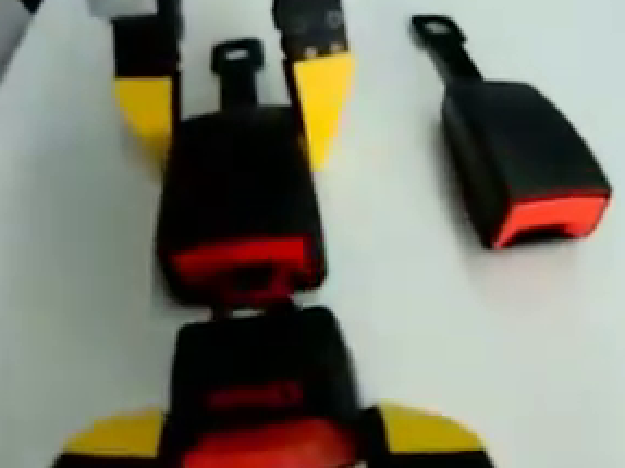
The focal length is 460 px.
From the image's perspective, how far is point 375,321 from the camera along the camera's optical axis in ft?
0.480

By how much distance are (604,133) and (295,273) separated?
0.174 metres

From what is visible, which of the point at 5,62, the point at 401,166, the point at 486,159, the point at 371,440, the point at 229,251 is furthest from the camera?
the point at 5,62

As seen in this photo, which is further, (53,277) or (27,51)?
(27,51)

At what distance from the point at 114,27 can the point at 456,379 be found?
0.160 m

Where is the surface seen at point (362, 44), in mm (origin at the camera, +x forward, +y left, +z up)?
(232, -29, 101)

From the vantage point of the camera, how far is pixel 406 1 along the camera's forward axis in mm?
261

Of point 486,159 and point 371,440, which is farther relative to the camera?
point 486,159

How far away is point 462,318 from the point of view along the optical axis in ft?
0.478

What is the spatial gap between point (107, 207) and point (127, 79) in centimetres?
5.7

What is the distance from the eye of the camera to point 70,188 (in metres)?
0.181

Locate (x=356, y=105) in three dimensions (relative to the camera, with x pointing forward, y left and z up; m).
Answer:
(0.204, -0.021, 0.058)

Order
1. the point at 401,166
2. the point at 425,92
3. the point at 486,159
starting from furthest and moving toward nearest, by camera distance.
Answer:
the point at 425,92 → the point at 401,166 → the point at 486,159

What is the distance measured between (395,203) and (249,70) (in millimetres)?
96

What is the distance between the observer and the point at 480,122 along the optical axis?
0.158 meters

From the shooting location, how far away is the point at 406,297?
0.151 meters

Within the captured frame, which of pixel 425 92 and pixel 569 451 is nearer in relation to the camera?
pixel 569 451

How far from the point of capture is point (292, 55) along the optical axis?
14.5 cm

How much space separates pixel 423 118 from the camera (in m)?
0.198

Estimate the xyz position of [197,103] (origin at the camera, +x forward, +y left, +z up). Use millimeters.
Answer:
(207, 54, 62)

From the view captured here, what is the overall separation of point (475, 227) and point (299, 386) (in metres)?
0.089

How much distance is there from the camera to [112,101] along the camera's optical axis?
0.697ft

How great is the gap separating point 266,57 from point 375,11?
80mm
